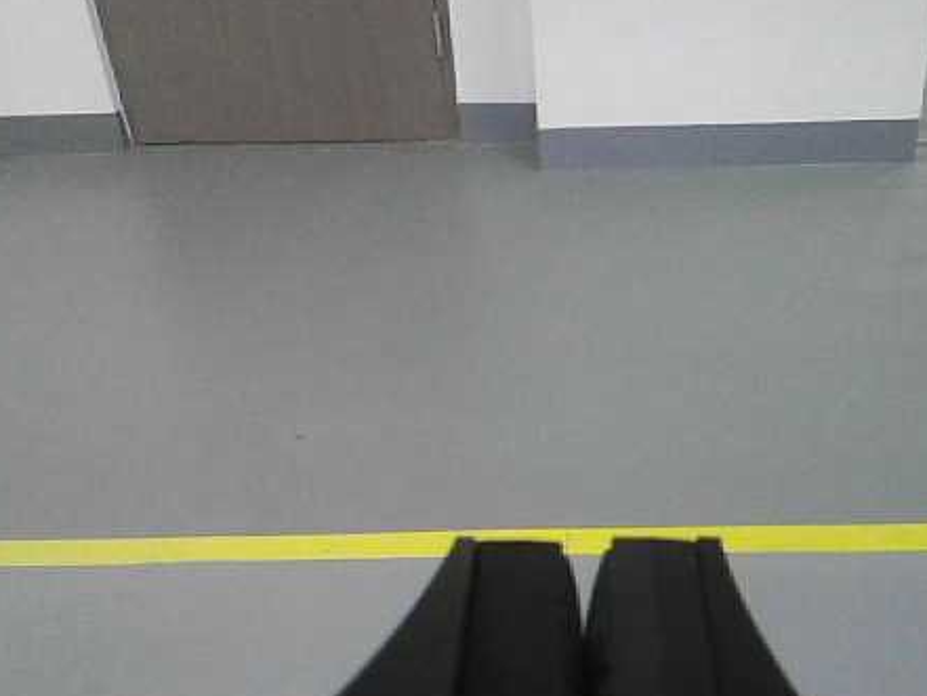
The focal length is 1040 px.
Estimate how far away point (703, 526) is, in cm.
144.4
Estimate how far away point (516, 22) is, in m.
2.743
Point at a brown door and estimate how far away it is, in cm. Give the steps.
Location: (261, 13)
Opposite edges: (97, 15), (448, 15)
Apparent size = 448 − 97 = 351 px
True size ≈ 93.0 cm
Depth = focal length × true size ÷ apparent size = 1040 × 93.0 ÷ 351 = 275.6 cm
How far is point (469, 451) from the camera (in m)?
1.654
